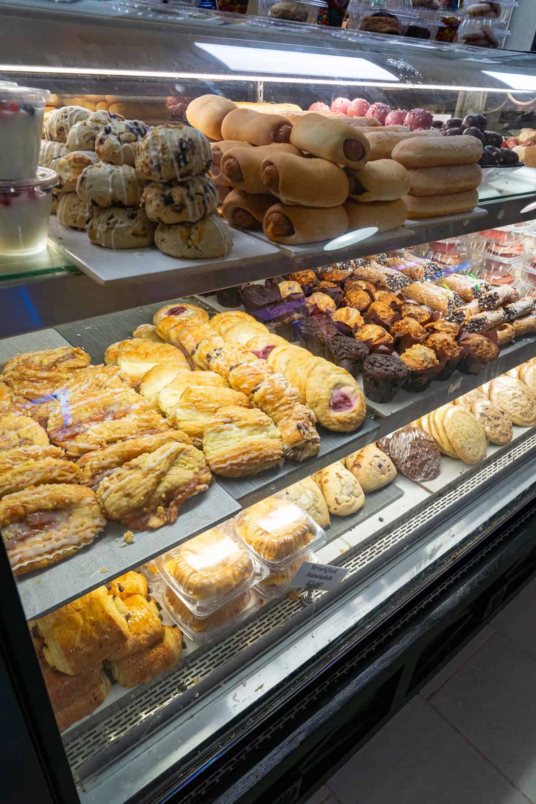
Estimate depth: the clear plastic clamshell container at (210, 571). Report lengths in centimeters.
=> About 90.6 cm.
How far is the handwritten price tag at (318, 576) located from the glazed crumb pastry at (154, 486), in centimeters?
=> Approximately 33.6 cm.
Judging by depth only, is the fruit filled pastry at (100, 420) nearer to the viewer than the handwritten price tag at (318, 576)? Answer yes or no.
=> yes
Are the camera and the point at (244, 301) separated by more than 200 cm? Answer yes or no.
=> no
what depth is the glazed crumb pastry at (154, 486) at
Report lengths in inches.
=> Close to 28.7 in.
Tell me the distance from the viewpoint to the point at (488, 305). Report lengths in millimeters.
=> Maybe 1220 mm.
